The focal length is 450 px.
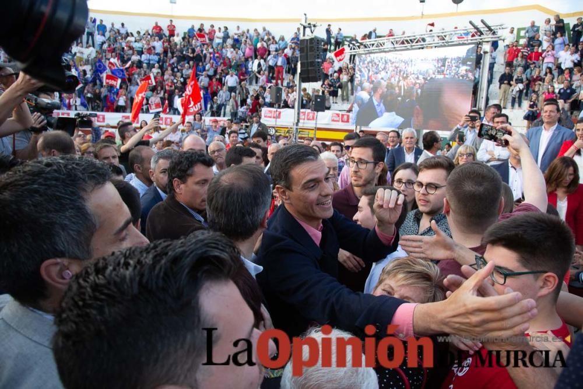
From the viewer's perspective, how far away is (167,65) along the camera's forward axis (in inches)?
966

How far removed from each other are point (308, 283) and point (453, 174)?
3.85 ft

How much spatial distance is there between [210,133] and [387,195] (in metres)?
12.8

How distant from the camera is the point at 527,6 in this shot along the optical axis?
22672 millimetres

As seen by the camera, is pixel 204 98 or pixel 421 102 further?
pixel 204 98

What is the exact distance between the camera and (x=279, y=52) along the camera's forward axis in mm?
24203

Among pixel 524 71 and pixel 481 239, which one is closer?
pixel 481 239

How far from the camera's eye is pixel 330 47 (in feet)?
78.9

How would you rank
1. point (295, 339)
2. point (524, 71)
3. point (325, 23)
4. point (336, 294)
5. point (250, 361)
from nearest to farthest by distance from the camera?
point (250, 361) < point (295, 339) < point (336, 294) < point (524, 71) < point (325, 23)

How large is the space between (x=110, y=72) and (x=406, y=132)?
18.5m

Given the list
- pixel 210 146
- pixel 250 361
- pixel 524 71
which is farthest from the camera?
pixel 524 71

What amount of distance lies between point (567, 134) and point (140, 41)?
24.6 m

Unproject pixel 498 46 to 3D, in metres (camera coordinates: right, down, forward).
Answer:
(8.57, -6.12, 18.52)

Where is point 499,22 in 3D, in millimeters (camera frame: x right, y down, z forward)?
(10752, -8872, 23094)

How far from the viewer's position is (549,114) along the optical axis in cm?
634

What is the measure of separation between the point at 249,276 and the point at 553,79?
17403 mm

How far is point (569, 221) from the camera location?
4.19m

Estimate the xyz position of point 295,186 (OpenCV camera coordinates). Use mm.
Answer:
(19, -39, 2291)

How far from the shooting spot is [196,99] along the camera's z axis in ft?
30.6

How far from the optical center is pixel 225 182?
2.16m

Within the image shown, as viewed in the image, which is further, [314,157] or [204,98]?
[204,98]

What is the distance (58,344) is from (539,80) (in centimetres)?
1807

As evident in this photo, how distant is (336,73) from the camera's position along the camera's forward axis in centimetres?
2081
